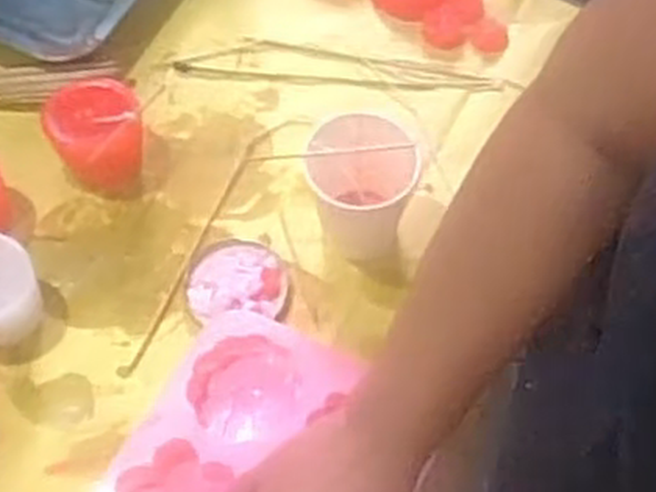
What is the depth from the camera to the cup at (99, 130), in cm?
71.5
